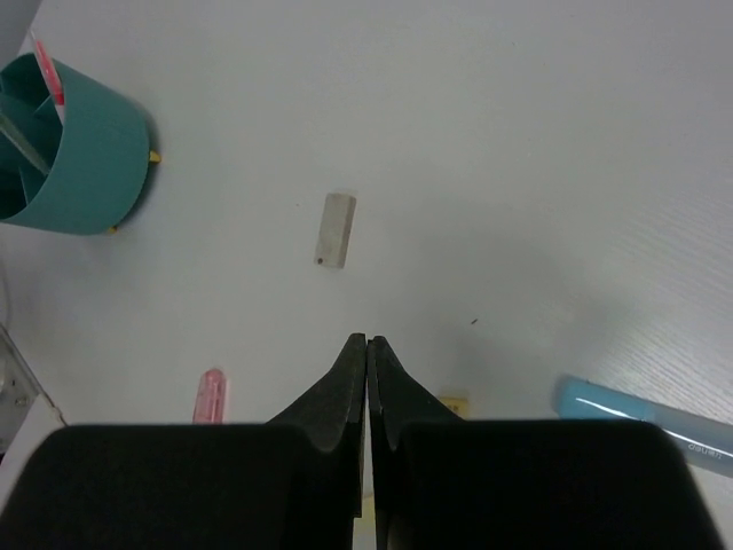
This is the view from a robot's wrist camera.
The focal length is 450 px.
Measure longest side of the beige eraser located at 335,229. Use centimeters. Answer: 5.6 centimeters
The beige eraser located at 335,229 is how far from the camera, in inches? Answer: 13.1 inches
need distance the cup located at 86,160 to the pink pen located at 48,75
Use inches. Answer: 2.7 inches
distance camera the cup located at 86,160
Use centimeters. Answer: 37.0 centimeters
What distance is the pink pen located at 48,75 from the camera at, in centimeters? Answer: 35.1 centimeters
